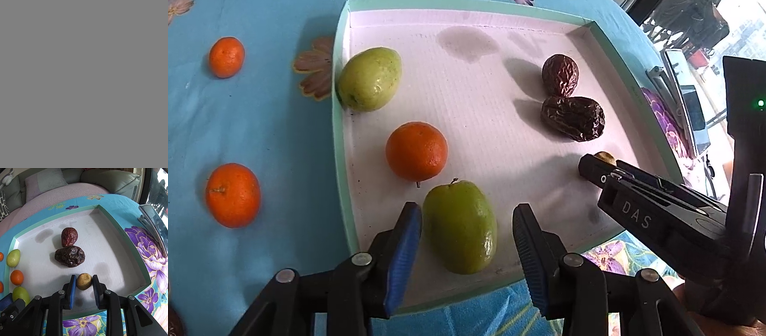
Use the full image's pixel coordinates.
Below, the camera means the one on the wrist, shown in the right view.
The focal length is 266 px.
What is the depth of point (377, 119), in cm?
17.3
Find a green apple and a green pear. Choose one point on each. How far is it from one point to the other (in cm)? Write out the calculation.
Green apple: at (460, 226), depth ≈ 12.0 cm
Green pear: at (369, 84), depth ≈ 14.6 cm
Offset across the image ≈ 9.1 cm
Depth offset = 14.6 - 12.0 = 2.6 cm
Distance = √(offset across the image² + depth offset²) = √(9.1² + 2.6²) = 9.5 cm
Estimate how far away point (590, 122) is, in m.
0.189
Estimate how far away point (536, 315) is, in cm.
14.0
